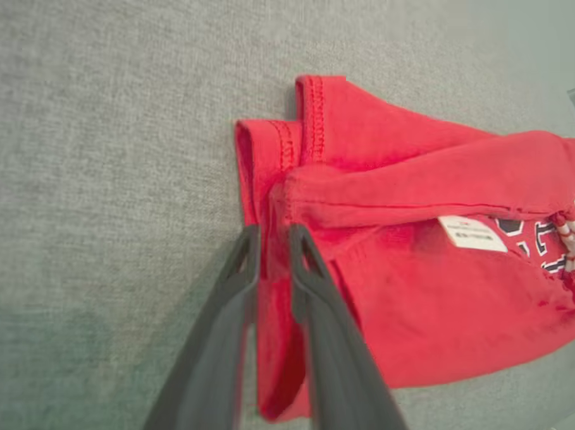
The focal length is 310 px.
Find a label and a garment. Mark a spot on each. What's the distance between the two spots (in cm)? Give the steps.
Label: pixel (469, 232), depth ≈ 15.9 cm
Garment: pixel (364, 169), depth ≈ 14.3 cm
Gap across the image ≈ 6.7 cm
Depth gap = 15.9 - 14.3 = 1.6 cm
Distance = √(gap across the image² + depth gap²) = √(6.7² + 1.6²) = 6.9 cm
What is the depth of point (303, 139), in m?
0.129
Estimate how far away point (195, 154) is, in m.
0.110
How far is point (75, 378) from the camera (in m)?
0.084
